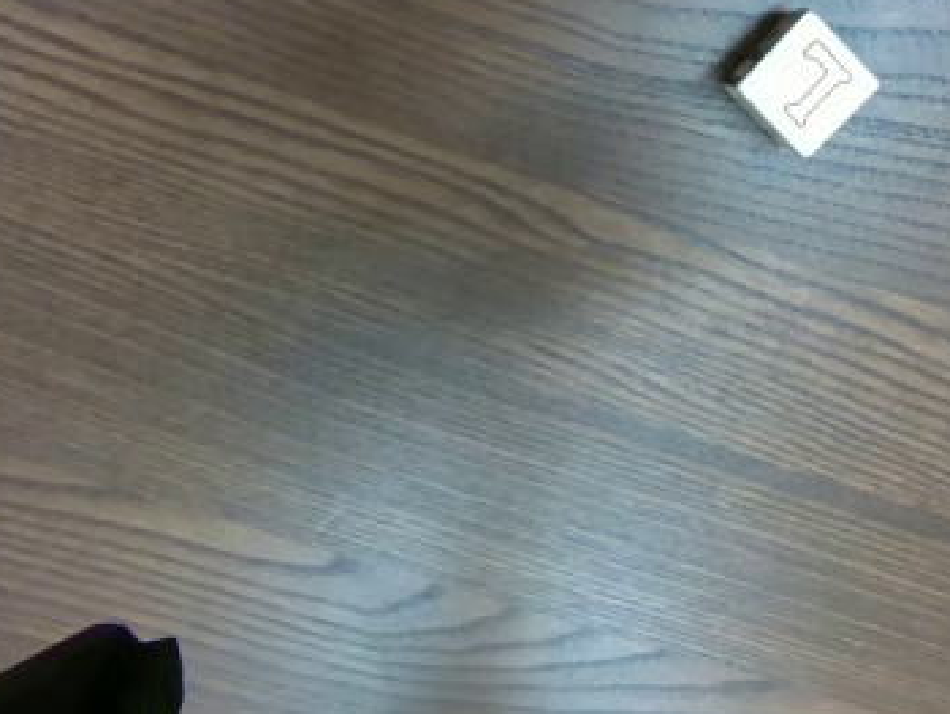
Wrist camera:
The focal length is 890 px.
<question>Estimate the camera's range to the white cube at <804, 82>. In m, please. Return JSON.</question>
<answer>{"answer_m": 0.253}</answer>
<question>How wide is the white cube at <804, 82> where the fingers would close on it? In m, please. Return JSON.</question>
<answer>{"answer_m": 0.032}</answer>
